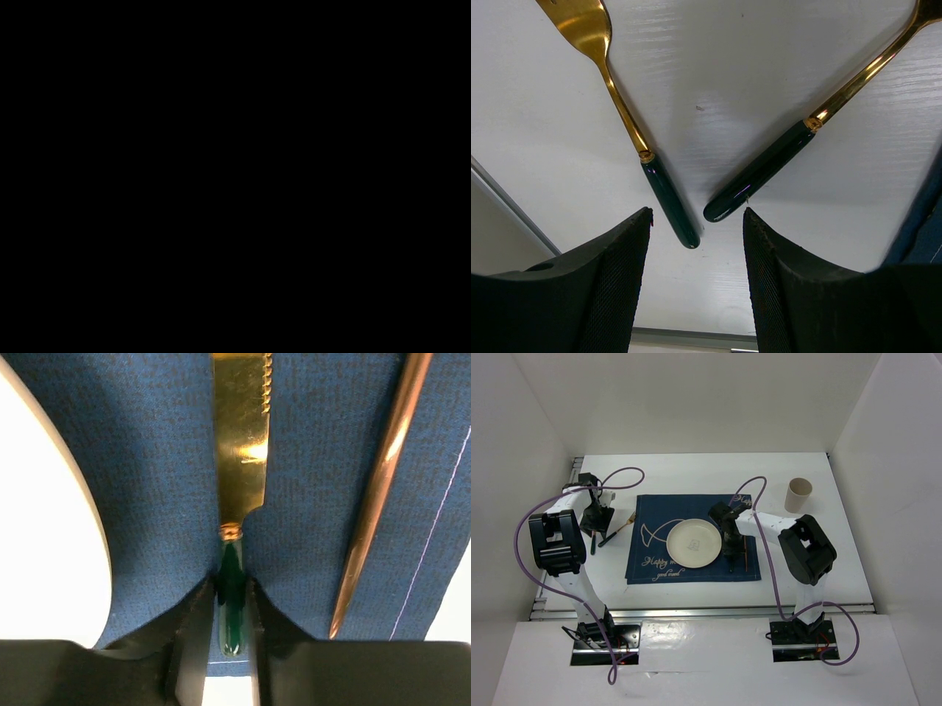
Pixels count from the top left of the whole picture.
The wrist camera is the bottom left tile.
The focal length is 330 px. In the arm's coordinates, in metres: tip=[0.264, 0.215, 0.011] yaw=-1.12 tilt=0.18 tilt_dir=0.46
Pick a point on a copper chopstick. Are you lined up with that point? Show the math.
Copper chopstick: pixel (381, 495)
Spot straight below the gripper: (229, 584)
Offset right in the image ≈ 0.053 m
Offset up in the image ≈ 0.051 m
Image right, in the arm's axes = (cos(yaw), sin(yaw)) = (cos(-1.12), sin(-1.12)) = (0.436, -0.900)
Image up, in the arm's axes = (-sin(yaw), cos(yaw)) = (0.900, 0.436)
Move = offset right × image right + offset up × image up = 0.053 × (0.436, -0.900) + 0.051 × (0.900, 0.436) = (0.069, -0.025) m
Goal = tip + move = (0.264, 0.215) + (0.069, -0.025) = (0.333, 0.190) m
Distance to move = √(0.069² + (-0.025)²) = 0.073 m
Lined up (within 0.02 m)? 0.073 ≥ 0.02, so no
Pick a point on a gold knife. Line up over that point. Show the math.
Gold knife: pixel (241, 437)
Spot straight below the gripper: (229, 584)
Offset right in the image ≈ 0.006 m
Offset up in the image ≈ 0.070 m
Image right, in the arm's axes = (cos(yaw), sin(yaw)) = (cos(-1.12), sin(-1.12)) = (0.436, -0.900)
Image up, in the arm's axes = (-sin(yaw), cos(yaw)) = (0.900, 0.436)
Move = offset right × image right + offset up × image up = 0.006 × (0.436, -0.900) + 0.070 × (0.900, 0.436) = (0.066, 0.025) m
Goal = tip + move = (0.264, 0.215) + (0.066, 0.025) = (0.330, 0.240) m
Distance to move = √(0.066² + 0.025²) = 0.071 m
Lined up already (within 0.02 m)? 0.071 ≥ 0.02, so no
